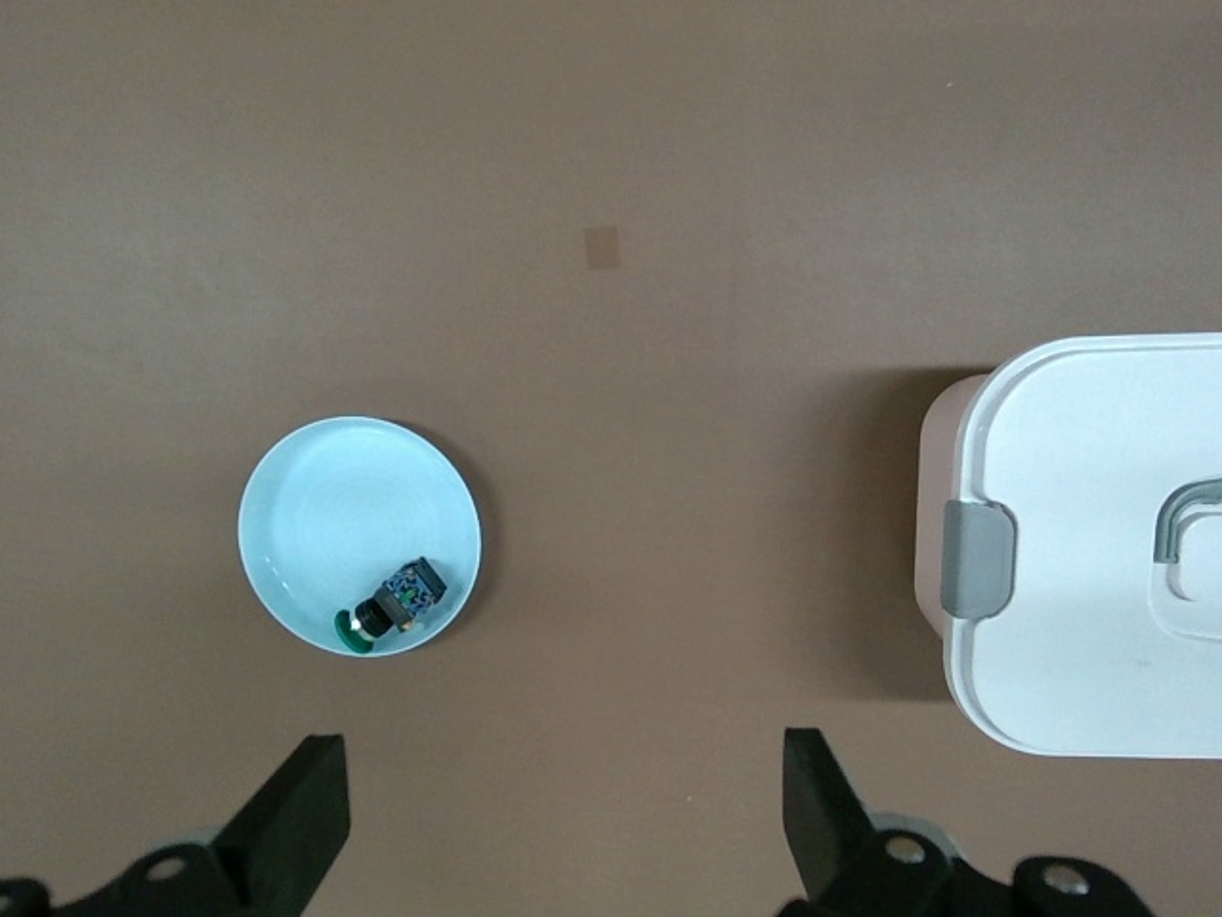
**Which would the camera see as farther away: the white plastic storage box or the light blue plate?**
the light blue plate

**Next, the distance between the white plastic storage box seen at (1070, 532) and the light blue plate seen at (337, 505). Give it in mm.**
490 mm

